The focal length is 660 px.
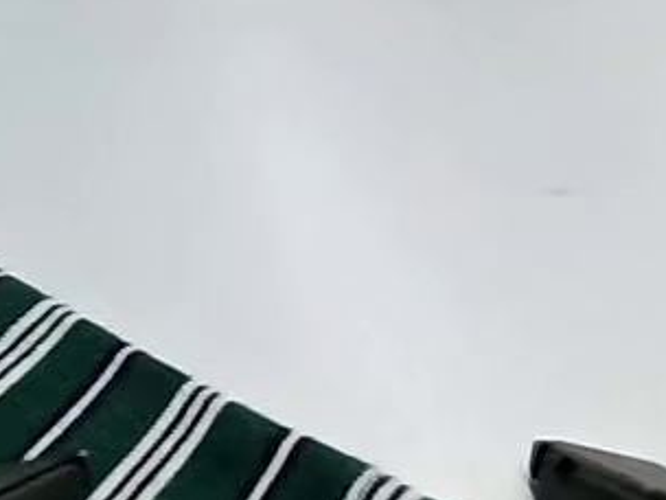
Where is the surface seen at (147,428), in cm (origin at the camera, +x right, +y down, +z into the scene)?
(-3.1, 3.0, 10.8)

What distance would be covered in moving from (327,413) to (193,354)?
3.1 centimetres

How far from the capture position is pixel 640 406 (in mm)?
107

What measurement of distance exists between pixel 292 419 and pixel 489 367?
3.6 cm

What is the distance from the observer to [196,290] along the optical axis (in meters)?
0.142

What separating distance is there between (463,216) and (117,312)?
0.255 ft

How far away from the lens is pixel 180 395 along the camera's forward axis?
0.374ft

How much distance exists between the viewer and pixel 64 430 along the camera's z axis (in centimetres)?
10.7

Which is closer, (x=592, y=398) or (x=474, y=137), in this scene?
(x=592, y=398)

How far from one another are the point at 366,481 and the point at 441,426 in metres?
0.017

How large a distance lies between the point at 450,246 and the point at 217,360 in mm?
55

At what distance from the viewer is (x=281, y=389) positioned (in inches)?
4.63

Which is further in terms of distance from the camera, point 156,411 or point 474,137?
point 474,137

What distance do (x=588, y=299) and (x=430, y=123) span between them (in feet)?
0.238

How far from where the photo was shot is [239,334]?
130mm

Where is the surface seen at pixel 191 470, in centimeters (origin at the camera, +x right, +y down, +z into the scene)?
(-2.3, 3.5, 10.2)

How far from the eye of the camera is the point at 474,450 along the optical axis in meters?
0.102

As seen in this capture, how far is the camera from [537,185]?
15.7cm

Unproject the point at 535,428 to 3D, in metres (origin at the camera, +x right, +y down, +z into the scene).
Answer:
(0.033, 0.029, 0.105)

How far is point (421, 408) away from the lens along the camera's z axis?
0.362ft
